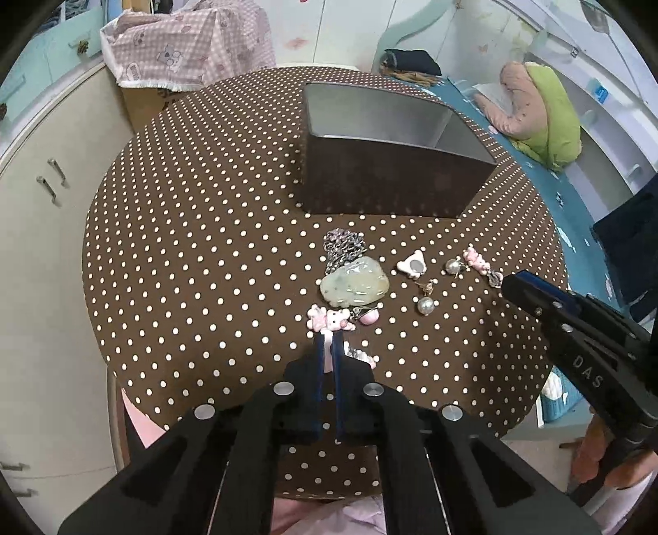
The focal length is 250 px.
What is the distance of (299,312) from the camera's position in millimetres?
153

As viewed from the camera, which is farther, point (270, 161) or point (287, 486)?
point (270, 161)

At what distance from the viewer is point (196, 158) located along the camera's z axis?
203 mm

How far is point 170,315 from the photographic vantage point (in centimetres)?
14.0

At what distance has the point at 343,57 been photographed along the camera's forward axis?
1.169 metres

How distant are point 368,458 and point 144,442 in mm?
136

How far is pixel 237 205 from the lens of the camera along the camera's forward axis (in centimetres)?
18.2

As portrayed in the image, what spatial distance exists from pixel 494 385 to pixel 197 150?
1.094 feet

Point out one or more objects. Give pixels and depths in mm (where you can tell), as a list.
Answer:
- pale green jade pendant (355, 284): 156 mm
- white-pink clip charm (328, 354)
- pink bear charm (331, 320): 146 mm
- cream cabinet (37, 231)
- dark metal box (391, 165): 150 mm
- round brown polka-dot table (198, 247): 162 mm

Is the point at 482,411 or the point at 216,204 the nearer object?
the point at 482,411

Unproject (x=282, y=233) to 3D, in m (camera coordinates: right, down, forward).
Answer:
(-0.034, -0.030, 0.176)

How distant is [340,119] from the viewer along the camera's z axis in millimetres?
203

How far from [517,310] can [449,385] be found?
0.327ft

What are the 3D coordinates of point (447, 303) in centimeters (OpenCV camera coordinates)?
(8.4, 2.0, 16.9)

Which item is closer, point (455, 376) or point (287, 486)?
point (287, 486)

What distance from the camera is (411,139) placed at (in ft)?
0.749

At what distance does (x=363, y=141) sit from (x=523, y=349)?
0.657 ft

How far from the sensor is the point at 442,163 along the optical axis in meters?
0.149
